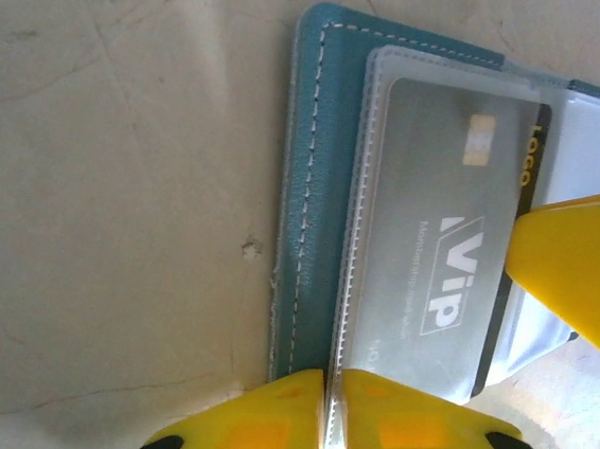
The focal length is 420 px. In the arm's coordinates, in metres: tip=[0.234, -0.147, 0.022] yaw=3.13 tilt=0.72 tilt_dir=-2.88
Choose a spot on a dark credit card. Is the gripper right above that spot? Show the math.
Dark credit card: at (534, 154)
Going straight down, the gripper lands at: (313, 377)
Gap right in the picture ≈ 0.063 m
Gap up in the picture ≈ 0.050 m
Picture right, in the arm's axes = (cos(yaw), sin(yaw)) = (cos(3.13), sin(3.13)) = (-1.000, 0.012)
Picture up, in the arm's axes = (-sin(yaw), cos(yaw)) = (-0.012, -1.000)
Move = gap right · picture right + gap up · picture up = 0.063 · (-1.000, 0.012) + 0.050 · (-0.012, -1.000) = (-0.064, -0.049) m
Target = tip + move = (0.234, -0.147) + (-0.064, -0.049) = (0.170, -0.196) m
Length of the move = √((-0.064)² + (-0.049)²) = 0.081 m
Lined up (within 0.02 m)? 0.081 ≥ 0.02, so no
